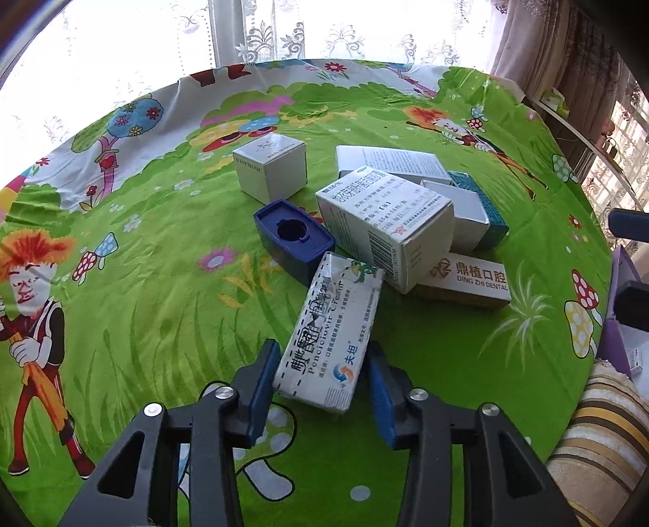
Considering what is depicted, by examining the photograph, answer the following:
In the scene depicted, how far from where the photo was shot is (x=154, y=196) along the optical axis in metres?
0.198

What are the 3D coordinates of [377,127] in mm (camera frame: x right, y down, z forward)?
(74, -197, 274)

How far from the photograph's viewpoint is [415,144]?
253 mm

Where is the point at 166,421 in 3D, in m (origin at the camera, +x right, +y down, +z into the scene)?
(-0.050, 0.046, 0.060)

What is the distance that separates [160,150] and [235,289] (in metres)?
0.268

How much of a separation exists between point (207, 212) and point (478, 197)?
0.668 feet

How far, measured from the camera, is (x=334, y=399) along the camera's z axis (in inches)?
3.46

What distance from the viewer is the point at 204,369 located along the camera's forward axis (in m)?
0.119

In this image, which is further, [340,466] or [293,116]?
[293,116]

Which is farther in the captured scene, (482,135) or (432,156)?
(482,135)

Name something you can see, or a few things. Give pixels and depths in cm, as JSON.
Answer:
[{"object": "big white medicine box", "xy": [385, 227], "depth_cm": 10.4}, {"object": "white cube box", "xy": [270, 168], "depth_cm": 15.5}, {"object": "cream box", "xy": [331, 330], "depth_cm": 10.3}, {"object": "dark blue plastic case", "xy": [292, 239], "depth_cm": 14.3}, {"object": "long dental box", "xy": [467, 284], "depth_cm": 13.2}]

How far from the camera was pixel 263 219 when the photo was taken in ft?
0.469

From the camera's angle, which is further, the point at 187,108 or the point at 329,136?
the point at 187,108

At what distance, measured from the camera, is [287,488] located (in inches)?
3.47

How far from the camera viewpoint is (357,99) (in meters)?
0.336

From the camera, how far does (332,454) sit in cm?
9.9

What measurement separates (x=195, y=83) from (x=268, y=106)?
0.143 m

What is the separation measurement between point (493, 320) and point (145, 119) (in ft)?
1.613
